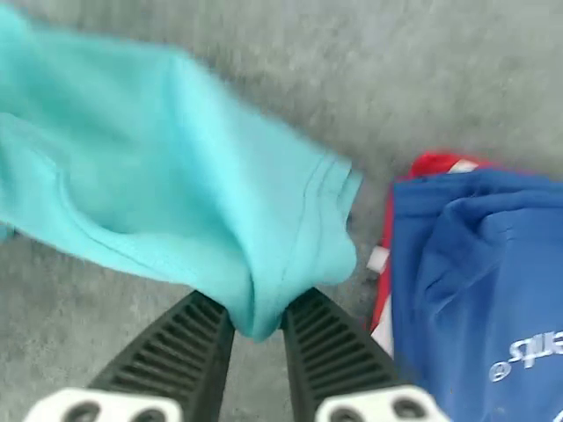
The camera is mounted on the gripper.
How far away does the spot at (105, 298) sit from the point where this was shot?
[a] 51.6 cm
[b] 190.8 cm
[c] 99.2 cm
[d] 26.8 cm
[d] 26.8 cm
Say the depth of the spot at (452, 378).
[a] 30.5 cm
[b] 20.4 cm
[b] 20.4 cm
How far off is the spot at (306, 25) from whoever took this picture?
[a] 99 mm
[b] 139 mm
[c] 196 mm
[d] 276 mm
[d] 276 mm
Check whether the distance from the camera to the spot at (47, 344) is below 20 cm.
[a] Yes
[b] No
[b] No
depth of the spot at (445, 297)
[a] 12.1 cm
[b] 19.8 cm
[b] 19.8 cm
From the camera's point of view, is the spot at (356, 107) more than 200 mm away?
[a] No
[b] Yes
[b] Yes
